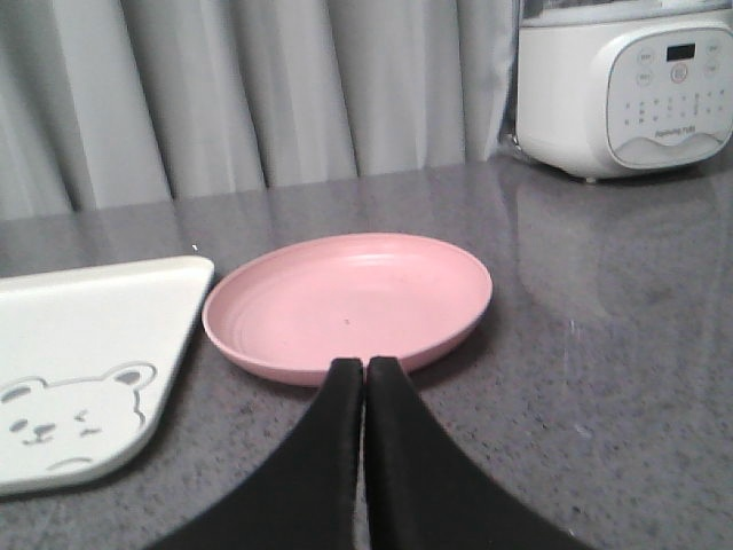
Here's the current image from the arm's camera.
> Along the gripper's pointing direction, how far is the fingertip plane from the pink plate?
29.1 cm
